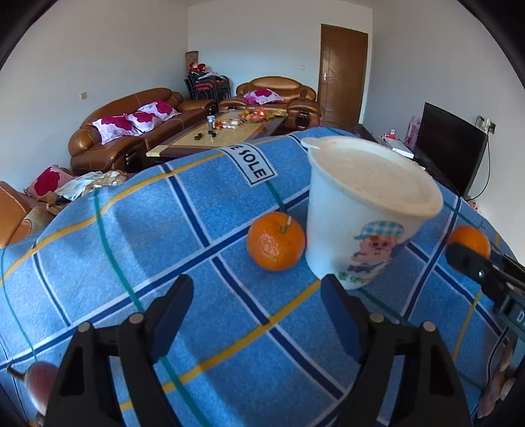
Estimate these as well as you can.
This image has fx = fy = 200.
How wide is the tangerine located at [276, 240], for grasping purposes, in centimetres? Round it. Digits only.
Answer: 5
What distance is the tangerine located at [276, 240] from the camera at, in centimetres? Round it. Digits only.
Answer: 15
